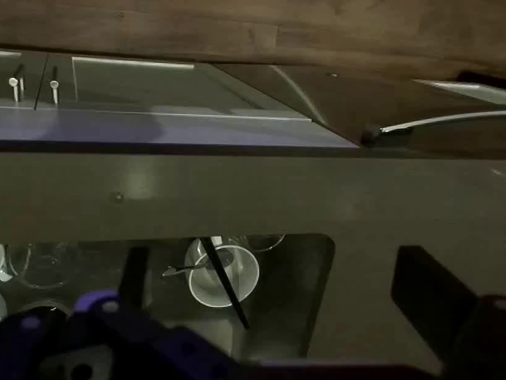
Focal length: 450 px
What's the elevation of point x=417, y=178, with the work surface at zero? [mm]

0 mm

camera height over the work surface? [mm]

429 mm

